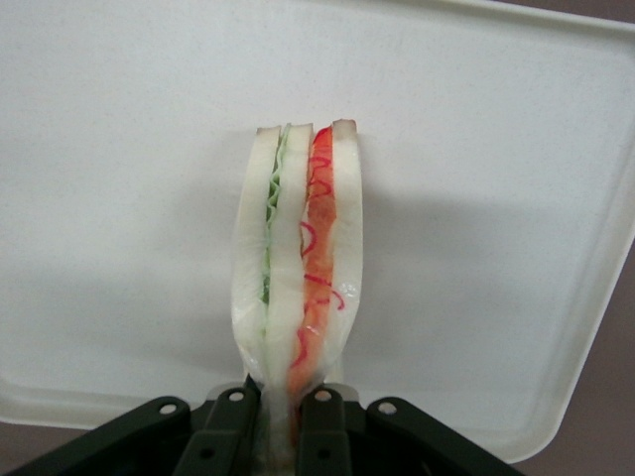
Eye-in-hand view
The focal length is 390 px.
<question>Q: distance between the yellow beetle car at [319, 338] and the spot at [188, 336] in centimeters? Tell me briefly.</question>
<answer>This photo doesn't show any yellow beetle car.</answer>
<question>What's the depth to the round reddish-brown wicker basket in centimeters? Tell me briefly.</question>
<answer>I can't find the round reddish-brown wicker basket in this picture.</answer>
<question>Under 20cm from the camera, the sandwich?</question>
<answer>yes</answer>
